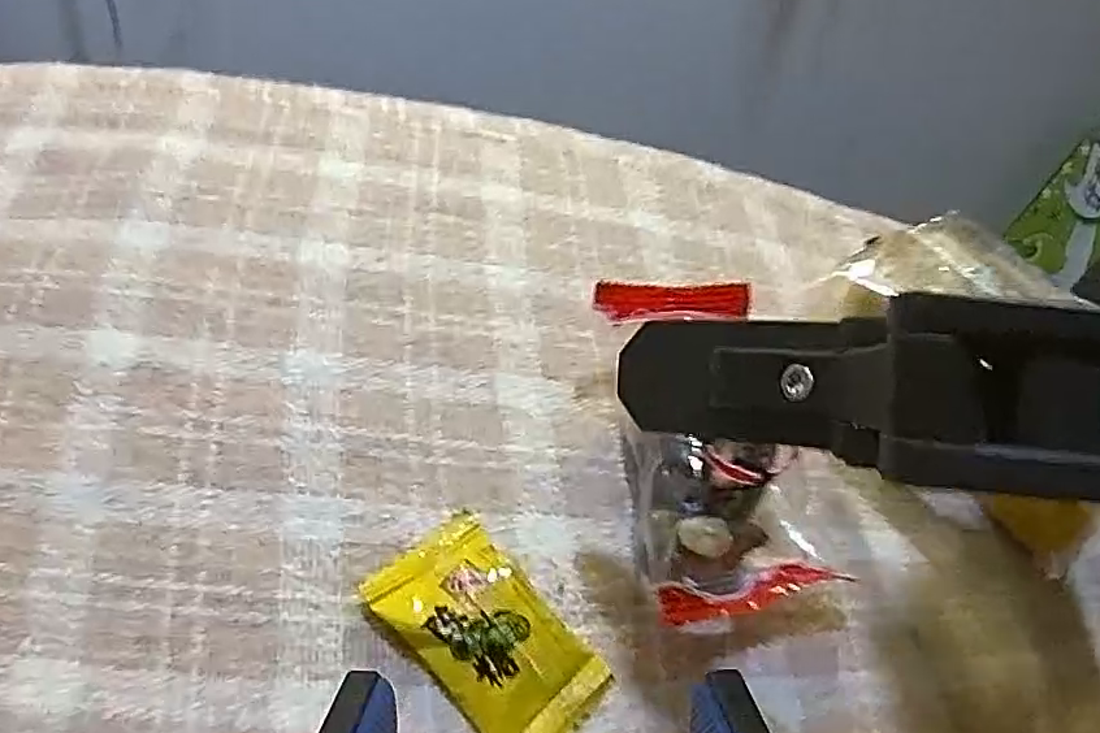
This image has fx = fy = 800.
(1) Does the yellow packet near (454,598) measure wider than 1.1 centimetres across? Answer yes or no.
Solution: yes
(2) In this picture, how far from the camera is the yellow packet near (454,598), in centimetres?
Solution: about 14.3 centimetres
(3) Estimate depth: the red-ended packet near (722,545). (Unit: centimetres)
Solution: about 16.2 centimetres
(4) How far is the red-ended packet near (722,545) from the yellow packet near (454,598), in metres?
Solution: about 0.057 metres
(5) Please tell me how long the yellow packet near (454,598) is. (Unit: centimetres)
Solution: about 4.5 centimetres
